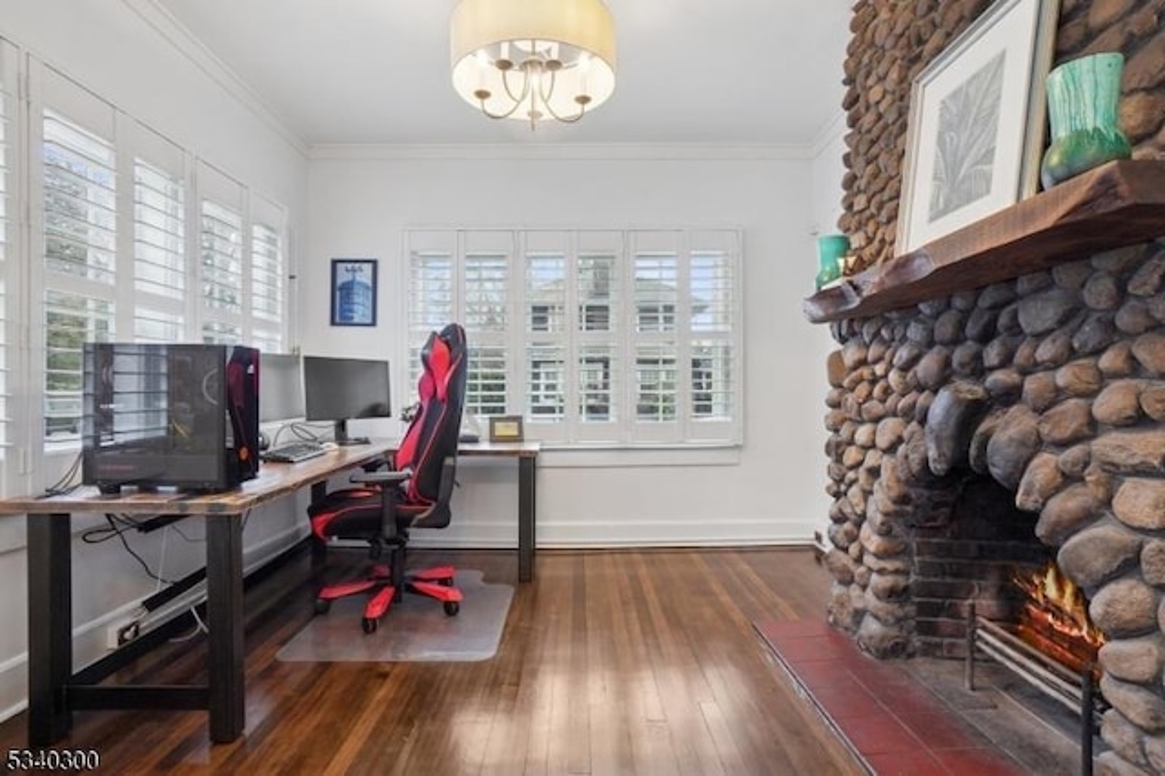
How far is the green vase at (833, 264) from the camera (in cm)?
240.0
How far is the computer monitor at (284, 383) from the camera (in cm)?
310.7
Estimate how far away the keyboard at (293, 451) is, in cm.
280.1
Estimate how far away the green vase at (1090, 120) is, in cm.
120.3
